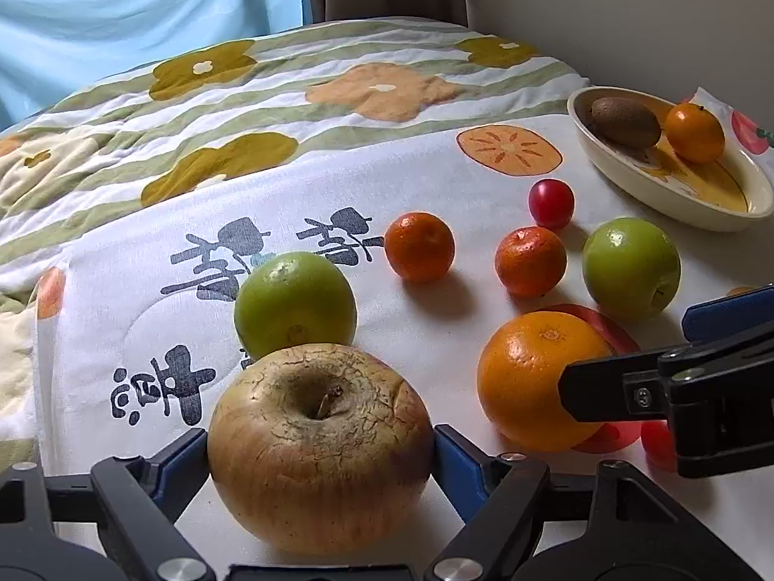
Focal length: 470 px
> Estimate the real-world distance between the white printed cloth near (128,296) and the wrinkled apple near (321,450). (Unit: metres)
The distance is about 0.187 metres.
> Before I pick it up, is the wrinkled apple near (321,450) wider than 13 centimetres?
No.
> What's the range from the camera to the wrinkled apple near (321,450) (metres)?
It's roughly 0.117 metres from the lens.
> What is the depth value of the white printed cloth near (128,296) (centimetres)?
Its depth is about 25.8 centimetres.
